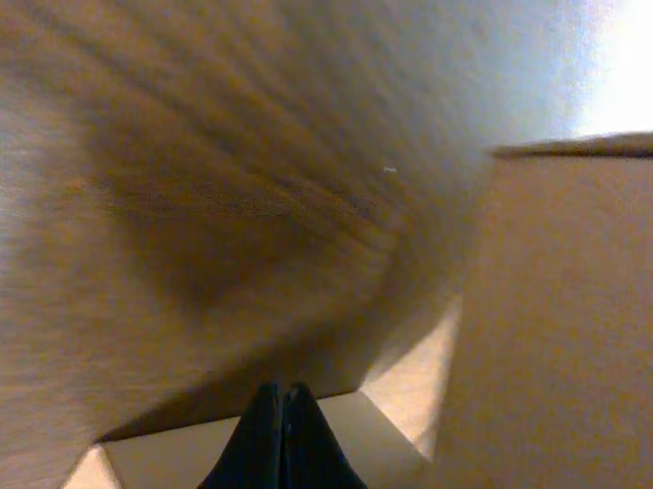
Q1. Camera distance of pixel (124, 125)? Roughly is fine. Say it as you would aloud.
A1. Seven centimetres

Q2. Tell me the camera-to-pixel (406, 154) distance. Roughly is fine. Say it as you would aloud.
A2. Fourteen centimetres

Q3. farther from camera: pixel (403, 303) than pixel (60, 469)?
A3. Yep

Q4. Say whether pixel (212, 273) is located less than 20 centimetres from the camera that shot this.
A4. Yep

